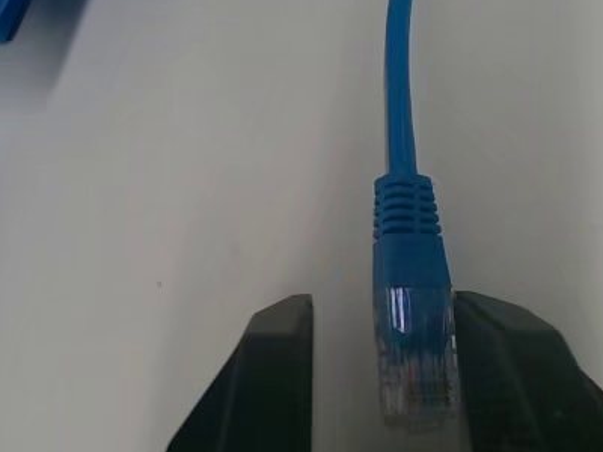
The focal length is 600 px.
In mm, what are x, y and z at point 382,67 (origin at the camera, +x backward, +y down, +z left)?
(-119, -32, -16)

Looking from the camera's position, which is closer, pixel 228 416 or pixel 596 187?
pixel 228 416

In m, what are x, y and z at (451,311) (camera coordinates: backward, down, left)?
(-0.089, 0.013, -0.023)

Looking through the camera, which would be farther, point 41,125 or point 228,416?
point 41,125

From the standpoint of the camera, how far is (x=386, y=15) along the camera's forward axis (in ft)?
0.387

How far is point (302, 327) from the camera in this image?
8.1cm

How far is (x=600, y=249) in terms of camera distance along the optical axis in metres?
0.100

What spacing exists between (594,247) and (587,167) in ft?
0.050

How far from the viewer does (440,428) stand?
92 millimetres

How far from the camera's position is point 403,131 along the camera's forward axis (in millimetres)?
106

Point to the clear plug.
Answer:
(413, 350)

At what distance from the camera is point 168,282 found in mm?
117

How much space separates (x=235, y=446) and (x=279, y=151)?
6.9 cm

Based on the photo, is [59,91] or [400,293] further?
[59,91]

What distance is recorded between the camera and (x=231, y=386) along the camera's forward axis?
71 mm

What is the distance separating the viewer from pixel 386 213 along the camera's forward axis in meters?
0.098
